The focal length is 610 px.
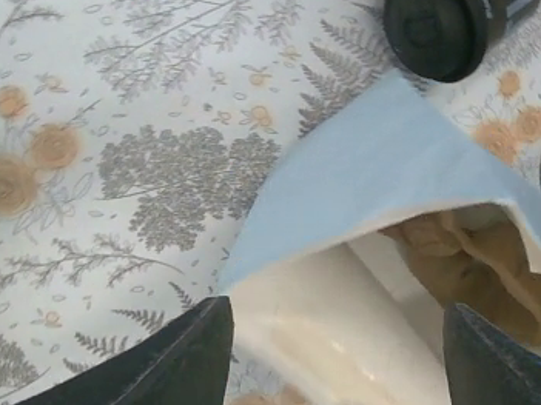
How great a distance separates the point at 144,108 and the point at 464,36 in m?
0.23

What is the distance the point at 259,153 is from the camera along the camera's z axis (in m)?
0.45

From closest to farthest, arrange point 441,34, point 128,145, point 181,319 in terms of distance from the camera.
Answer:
point 181,319 → point 441,34 → point 128,145

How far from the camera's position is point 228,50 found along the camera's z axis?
1.469 ft

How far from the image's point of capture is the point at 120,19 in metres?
0.43

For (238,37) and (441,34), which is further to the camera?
(238,37)

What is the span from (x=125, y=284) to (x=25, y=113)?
13.1 centimetres

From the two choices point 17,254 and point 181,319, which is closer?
point 181,319

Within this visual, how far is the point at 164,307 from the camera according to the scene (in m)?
0.44

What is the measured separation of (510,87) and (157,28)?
28.3 cm

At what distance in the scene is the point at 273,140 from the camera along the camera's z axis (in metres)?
0.45

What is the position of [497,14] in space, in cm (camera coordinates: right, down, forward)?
(15.2, -12.7, 39.9)

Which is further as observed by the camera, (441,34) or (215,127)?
(215,127)

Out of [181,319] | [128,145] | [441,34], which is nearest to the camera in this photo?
[181,319]

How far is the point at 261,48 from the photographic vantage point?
452 mm

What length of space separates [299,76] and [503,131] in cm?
17.7

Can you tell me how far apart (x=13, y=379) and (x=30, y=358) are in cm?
1.8

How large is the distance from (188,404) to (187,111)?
0.35 m

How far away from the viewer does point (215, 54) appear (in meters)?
0.45

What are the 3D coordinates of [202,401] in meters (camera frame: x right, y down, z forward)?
(-0.014, 0.040, 0.122)

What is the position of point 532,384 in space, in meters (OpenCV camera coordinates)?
(0.039, 0.027, 0.085)

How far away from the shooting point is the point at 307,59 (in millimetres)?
458

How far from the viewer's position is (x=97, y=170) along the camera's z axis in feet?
1.42
